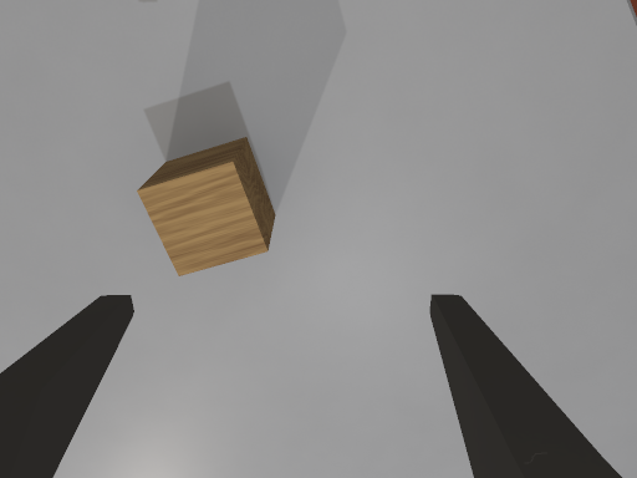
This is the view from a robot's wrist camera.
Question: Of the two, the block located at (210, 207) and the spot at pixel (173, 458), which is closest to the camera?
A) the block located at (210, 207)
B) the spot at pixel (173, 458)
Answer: A

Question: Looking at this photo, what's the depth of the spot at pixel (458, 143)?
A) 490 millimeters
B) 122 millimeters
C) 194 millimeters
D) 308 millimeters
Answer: C

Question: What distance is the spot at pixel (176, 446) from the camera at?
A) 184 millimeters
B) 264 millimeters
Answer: B

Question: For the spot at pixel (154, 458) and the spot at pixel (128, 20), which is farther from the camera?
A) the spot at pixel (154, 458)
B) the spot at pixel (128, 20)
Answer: A

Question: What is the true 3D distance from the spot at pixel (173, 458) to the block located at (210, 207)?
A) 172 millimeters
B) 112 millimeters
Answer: A

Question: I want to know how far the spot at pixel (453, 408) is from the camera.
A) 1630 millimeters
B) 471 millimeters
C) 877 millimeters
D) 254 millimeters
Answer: D

